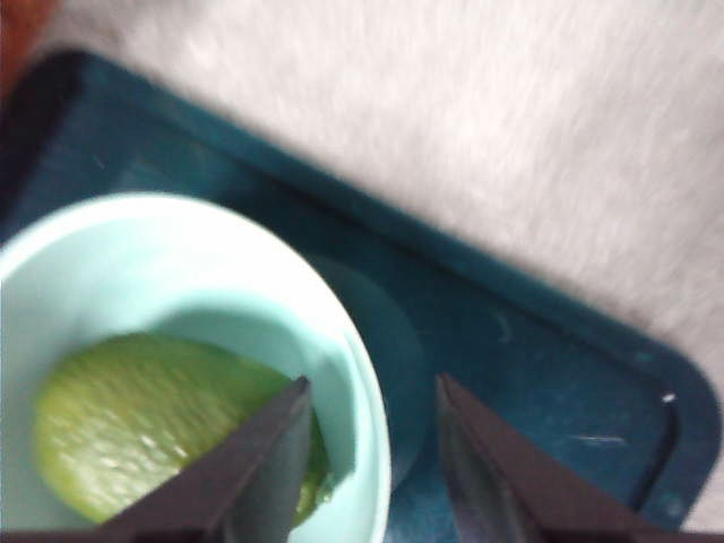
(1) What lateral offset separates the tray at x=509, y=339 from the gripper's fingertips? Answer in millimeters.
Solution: right 43 millimeters
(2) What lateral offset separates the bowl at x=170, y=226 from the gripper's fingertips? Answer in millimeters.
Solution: left 52 millimeters
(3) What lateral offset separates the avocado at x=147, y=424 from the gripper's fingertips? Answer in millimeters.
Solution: left 55 millimeters
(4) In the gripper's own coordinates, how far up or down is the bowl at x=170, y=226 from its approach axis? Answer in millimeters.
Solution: up 35 millimeters
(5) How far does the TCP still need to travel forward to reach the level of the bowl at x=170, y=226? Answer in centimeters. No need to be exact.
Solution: 2 centimeters
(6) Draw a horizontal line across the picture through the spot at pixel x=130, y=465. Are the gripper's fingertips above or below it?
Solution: above
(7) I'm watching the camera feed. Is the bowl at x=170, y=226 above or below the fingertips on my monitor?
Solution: above
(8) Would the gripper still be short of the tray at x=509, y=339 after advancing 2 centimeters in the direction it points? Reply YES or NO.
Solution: YES
